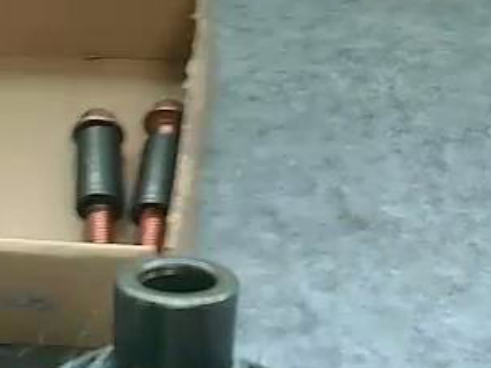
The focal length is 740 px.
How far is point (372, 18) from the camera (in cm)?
33.8
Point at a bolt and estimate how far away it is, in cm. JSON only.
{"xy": [99, 133], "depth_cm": 27.3}
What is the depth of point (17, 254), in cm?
19.9
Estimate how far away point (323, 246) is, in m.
0.257
